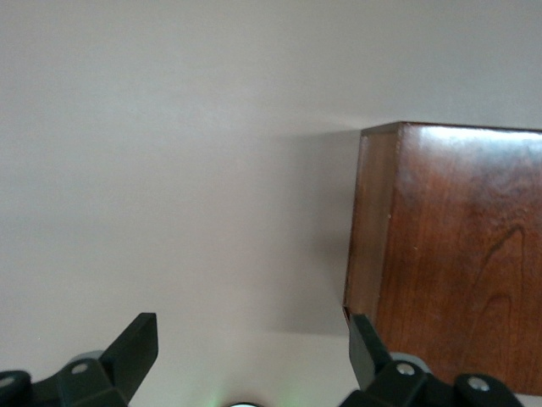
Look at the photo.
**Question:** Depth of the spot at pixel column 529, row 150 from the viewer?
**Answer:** 38.1 cm

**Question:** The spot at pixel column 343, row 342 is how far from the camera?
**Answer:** 66.0 cm

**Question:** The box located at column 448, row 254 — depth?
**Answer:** 40.6 cm

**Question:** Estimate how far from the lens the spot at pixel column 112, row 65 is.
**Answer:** 58.5 cm

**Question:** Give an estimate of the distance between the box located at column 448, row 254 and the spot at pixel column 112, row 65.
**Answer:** 62.3 cm

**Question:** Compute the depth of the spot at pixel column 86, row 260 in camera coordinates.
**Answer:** 65.1 cm

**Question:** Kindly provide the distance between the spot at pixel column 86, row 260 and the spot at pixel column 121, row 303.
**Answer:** 11.0 cm

